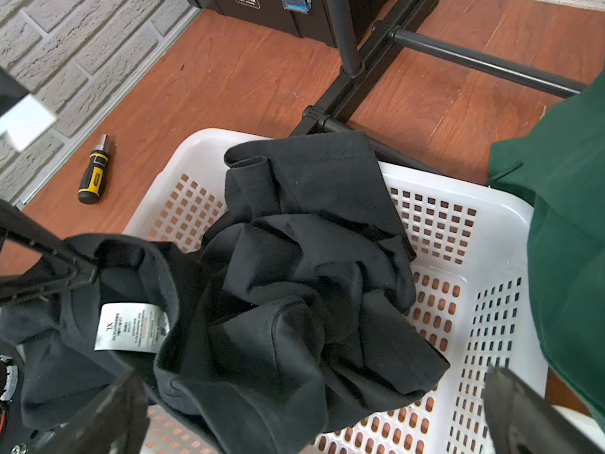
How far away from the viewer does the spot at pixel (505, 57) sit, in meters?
0.407 m
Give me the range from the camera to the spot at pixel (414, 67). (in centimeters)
44.3 cm
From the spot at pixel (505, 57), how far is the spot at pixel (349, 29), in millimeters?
206 mm
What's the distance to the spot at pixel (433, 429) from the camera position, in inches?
11.5 in
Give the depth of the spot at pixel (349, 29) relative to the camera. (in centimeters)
37.4 cm
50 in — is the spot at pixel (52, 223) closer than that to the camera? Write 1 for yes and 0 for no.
1
